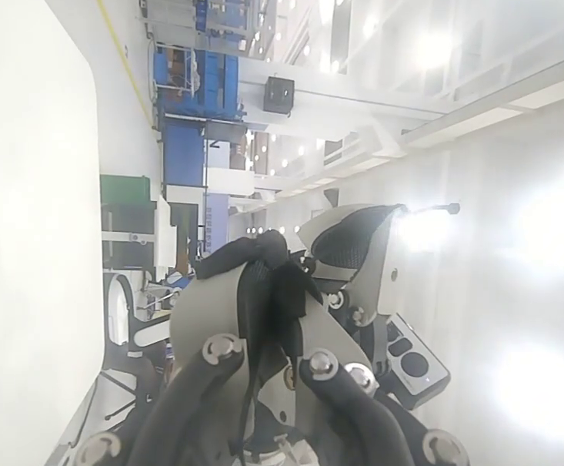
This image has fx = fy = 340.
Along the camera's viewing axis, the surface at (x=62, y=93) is 523 mm out.
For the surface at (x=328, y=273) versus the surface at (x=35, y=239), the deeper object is the surface at (x=35, y=239).
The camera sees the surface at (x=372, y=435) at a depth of 69 mm.
